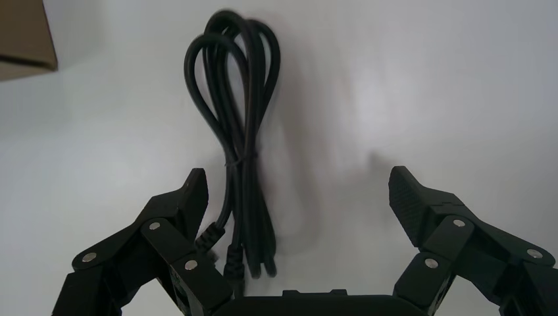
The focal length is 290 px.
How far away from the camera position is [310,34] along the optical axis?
47.1 cm

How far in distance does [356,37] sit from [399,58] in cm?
7.8

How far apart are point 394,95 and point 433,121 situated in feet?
0.265

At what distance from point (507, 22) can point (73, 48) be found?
2.385ft

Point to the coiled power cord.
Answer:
(240, 131)

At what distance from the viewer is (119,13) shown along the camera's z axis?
480mm

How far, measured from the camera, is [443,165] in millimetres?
498

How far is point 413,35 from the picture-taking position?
468mm

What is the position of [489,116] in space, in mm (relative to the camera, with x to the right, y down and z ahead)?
(356, -77, 482)

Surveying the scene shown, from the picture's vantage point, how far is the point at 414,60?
473 millimetres

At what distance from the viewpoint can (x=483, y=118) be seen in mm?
483

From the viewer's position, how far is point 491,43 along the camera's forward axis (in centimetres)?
46.5

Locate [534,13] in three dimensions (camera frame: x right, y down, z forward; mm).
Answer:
(408, -237, 456)

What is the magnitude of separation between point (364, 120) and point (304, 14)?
20.3 cm

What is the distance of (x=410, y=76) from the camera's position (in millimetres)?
477
